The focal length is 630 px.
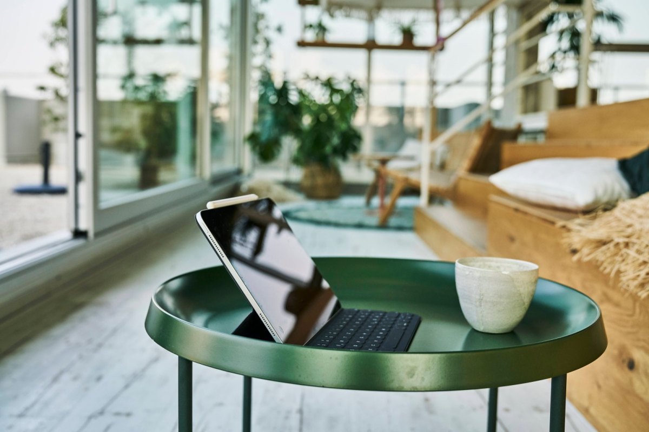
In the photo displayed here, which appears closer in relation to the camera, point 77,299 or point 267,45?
point 77,299

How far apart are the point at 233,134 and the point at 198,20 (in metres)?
2.14

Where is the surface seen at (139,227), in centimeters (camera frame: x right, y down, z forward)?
(-97, 6, 330)

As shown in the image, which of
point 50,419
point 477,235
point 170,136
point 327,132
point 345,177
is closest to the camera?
point 50,419

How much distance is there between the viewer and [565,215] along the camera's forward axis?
1.69 metres

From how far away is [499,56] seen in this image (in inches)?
298

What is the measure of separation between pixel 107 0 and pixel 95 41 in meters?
0.32

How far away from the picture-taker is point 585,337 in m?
0.65

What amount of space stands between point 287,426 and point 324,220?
320cm

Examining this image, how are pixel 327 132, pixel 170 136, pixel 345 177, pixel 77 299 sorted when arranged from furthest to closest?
pixel 345 177, pixel 327 132, pixel 170 136, pixel 77 299

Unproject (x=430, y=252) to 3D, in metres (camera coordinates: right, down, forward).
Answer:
(0.57, 0.20, 3.43)

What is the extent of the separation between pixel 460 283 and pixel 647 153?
1.20 meters

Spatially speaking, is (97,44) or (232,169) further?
(232,169)

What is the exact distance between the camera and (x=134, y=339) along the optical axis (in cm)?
182

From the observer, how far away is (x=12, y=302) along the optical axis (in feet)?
6.39

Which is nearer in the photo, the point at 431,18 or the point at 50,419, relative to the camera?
the point at 50,419

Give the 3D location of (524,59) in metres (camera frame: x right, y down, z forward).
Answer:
(2.35, -1.84, 7.43)

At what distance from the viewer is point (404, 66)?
24.6 feet

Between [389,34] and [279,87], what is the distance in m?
1.81

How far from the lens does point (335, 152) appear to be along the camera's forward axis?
20.8 feet

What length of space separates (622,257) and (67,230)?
215 centimetres

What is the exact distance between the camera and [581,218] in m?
1.54

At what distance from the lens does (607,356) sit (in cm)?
125
